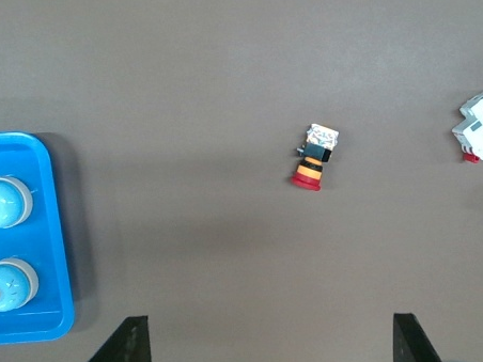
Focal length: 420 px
### How far are the tips of the gripper jaws from the tray at (56, 234)? (Unit: metres) Roughly is fine.
0.43

